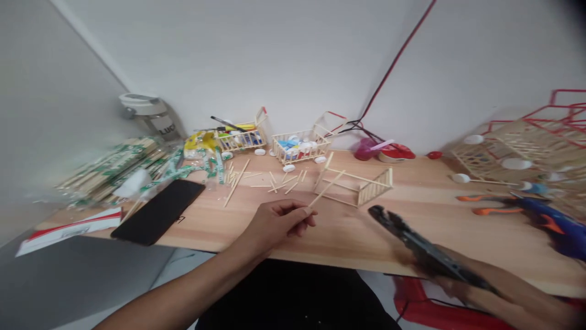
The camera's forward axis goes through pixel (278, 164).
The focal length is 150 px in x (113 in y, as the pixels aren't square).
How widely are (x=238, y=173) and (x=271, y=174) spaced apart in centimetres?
8.8

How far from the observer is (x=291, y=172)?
0.39 meters

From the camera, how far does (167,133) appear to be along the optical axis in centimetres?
42.4

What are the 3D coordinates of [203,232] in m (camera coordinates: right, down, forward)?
(-0.132, 0.159, 0.257)

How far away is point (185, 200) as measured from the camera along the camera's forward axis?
32.7 centimetres

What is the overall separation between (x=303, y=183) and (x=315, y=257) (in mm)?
190

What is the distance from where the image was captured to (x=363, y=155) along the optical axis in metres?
0.43

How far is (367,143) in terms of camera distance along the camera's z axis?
1.423 ft

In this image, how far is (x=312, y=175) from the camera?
0.38 m

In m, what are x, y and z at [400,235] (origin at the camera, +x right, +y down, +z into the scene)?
(0.164, 0.124, 0.195)

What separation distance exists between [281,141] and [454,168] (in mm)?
502

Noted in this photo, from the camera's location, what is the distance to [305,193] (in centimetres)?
33.9

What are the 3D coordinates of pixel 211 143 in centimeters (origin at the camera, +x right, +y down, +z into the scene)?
(-19.9, -8.6, 43.3)

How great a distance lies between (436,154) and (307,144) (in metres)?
0.42

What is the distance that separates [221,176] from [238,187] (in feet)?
0.20

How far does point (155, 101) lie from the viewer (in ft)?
1.17

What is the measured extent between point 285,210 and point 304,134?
0.30m

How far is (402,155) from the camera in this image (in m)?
0.45
